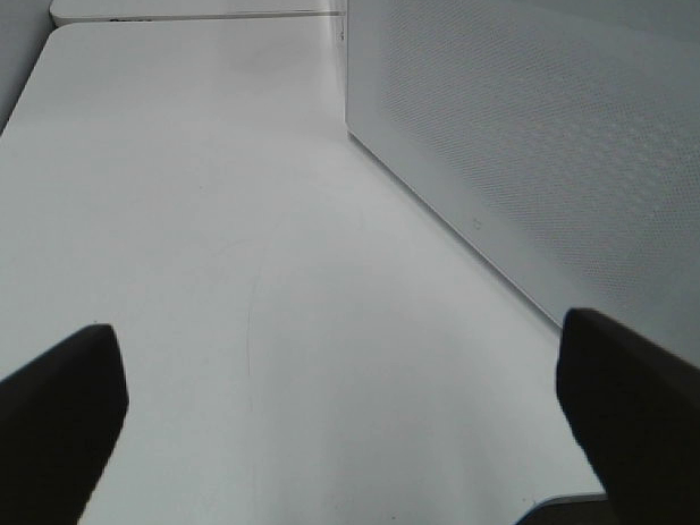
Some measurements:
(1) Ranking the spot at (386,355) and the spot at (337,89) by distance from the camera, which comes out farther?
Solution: the spot at (337,89)
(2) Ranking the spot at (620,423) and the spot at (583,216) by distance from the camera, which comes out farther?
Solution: the spot at (583,216)
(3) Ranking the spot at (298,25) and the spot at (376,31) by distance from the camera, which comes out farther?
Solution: the spot at (298,25)
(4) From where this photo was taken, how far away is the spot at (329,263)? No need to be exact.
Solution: 45 cm
